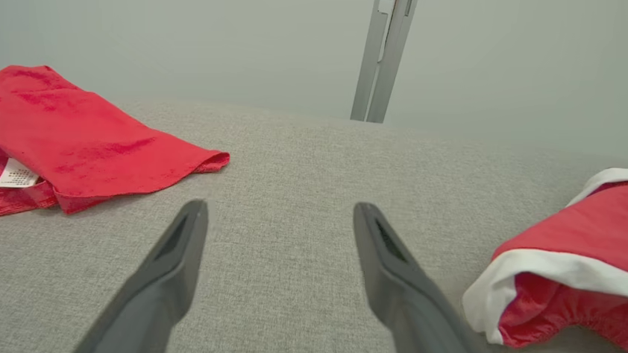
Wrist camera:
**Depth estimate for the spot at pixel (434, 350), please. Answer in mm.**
65 mm

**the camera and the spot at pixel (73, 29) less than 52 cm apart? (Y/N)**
N

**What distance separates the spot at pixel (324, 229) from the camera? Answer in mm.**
285 mm

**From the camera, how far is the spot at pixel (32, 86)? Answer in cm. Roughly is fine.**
35 cm

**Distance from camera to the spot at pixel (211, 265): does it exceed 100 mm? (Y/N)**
Y

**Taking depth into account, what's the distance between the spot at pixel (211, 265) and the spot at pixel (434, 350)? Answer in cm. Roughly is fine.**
20 cm

